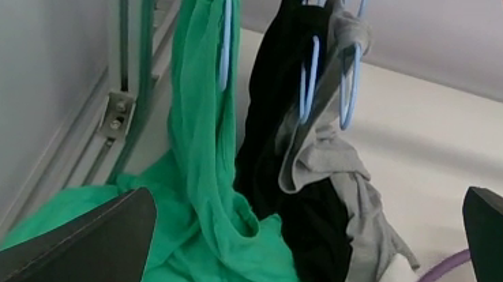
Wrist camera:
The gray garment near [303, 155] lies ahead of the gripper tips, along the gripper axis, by 0.26 m.
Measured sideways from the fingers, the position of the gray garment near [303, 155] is 0.01 m left.
